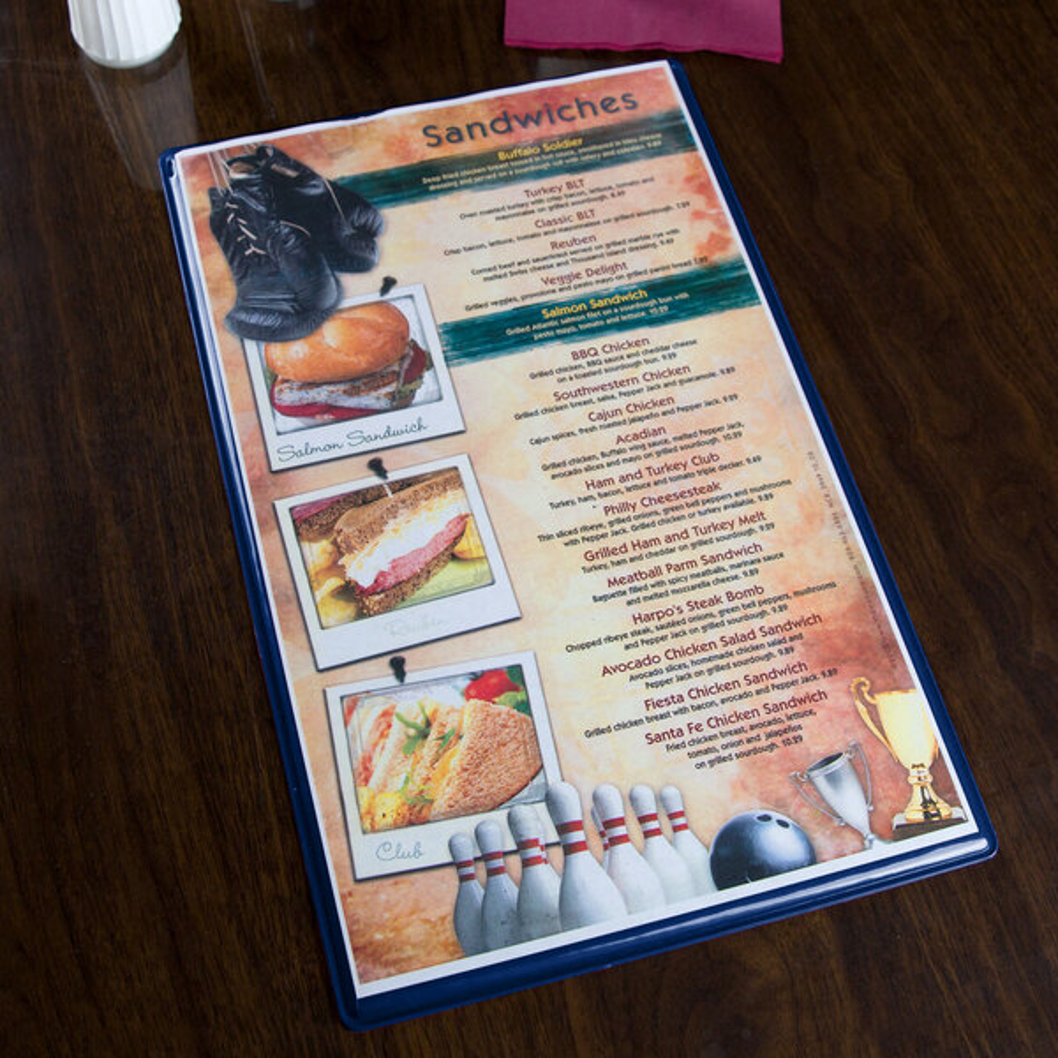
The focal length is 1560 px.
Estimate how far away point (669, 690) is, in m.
0.59
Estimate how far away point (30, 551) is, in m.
0.61
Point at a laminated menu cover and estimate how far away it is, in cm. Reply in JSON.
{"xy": [551, 542], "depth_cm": 61.5}
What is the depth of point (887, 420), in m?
0.65
